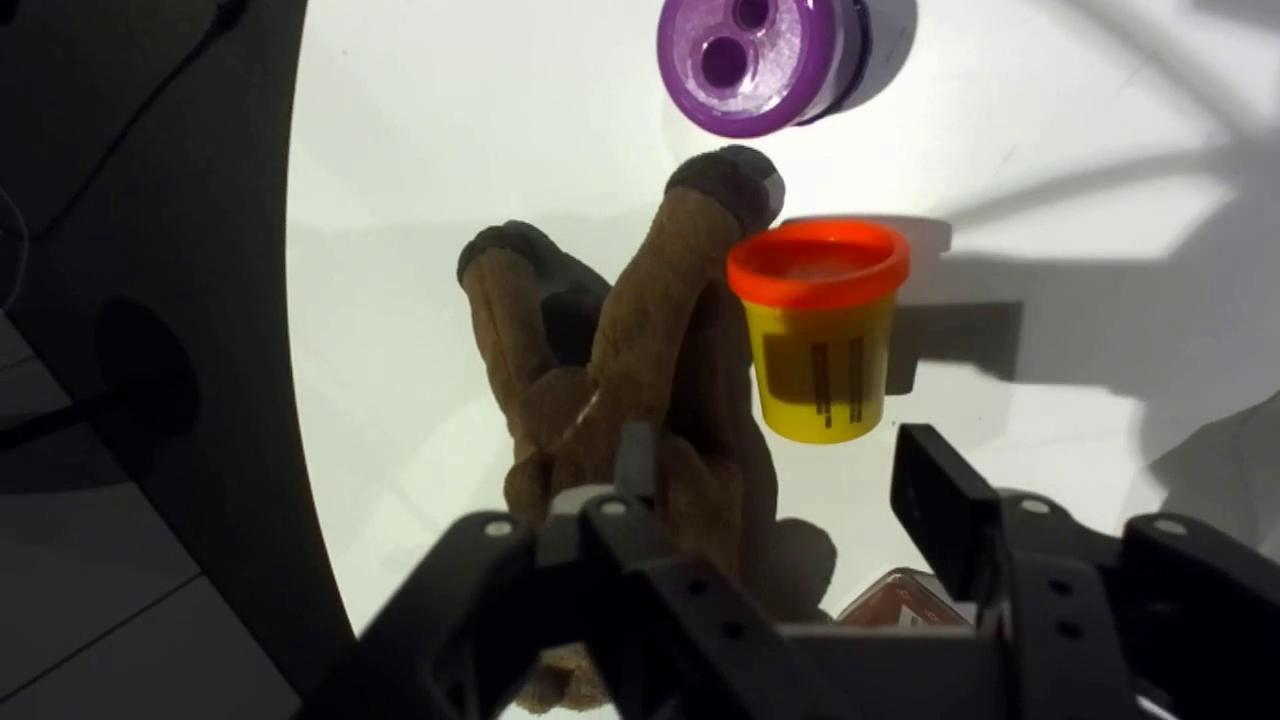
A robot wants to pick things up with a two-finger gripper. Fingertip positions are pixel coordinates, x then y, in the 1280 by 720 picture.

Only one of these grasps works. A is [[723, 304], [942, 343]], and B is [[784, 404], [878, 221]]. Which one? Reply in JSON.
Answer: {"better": "A", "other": "slips"}

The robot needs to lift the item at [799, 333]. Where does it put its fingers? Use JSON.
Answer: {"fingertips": [[728, 335], [940, 335]]}

